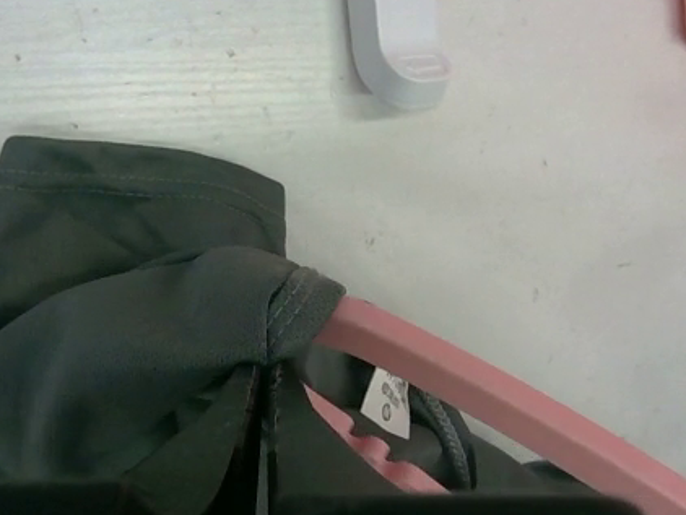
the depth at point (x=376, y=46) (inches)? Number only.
9.8

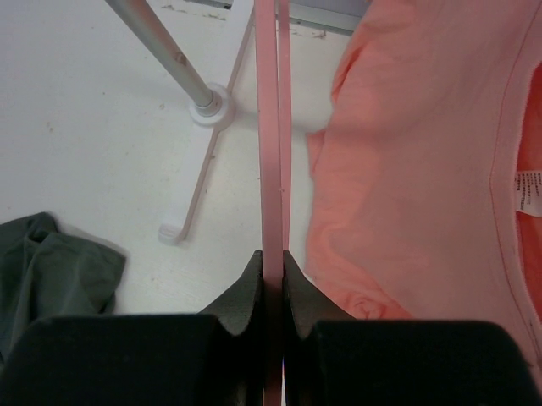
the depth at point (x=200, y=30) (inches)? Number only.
18.6

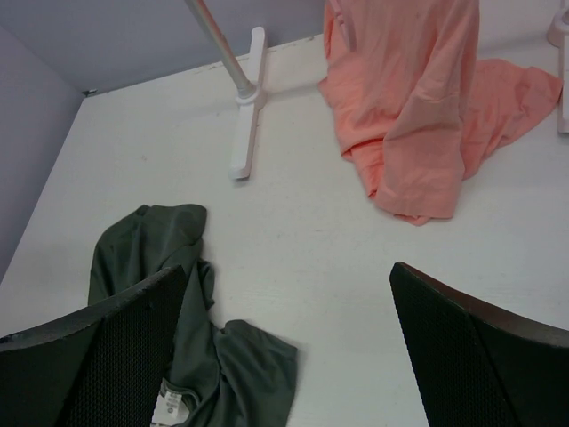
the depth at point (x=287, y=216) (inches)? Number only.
21.1

